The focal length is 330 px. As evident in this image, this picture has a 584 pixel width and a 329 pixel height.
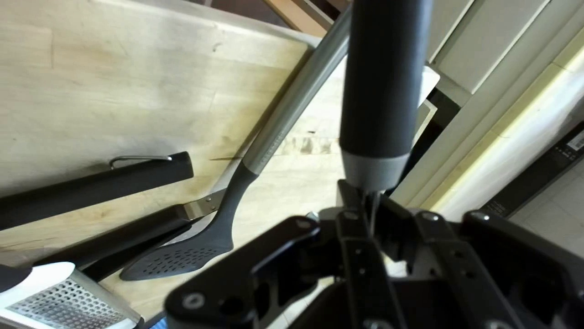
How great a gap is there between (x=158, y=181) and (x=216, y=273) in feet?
0.59

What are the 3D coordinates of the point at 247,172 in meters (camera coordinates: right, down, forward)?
(-0.043, 0.006, 0.303)

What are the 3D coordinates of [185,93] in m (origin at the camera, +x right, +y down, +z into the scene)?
(-0.077, -0.051, 0.237)

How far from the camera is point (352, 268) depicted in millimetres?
90

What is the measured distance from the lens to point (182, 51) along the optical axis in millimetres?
215

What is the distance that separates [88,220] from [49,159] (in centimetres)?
7.6

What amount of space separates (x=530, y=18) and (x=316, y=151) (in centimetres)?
48.0

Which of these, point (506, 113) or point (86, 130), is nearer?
point (86, 130)

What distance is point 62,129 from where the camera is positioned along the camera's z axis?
21.3 cm

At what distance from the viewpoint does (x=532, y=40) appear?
1.891 ft

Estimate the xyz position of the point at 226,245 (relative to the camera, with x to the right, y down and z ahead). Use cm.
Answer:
(-7.7, 9.0, 37.8)

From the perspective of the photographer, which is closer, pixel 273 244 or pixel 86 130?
pixel 273 244

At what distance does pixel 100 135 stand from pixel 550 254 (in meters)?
0.25

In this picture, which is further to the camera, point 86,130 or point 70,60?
point 86,130

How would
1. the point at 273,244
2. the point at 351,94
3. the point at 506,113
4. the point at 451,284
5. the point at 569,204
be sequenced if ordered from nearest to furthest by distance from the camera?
1. the point at 451,284
2. the point at 273,244
3. the point at 351,94
4. the point at 506,113
5. the point at 569,204

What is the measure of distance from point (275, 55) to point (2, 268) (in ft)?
0.80

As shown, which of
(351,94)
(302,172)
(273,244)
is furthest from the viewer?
(302,172)

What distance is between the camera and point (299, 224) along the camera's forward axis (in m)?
0.12

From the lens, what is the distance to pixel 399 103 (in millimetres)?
131

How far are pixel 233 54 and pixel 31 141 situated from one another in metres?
0.14

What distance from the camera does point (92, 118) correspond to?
0.712ft

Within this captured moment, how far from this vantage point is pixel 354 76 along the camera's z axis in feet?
0.43

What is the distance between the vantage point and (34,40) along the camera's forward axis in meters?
0.17
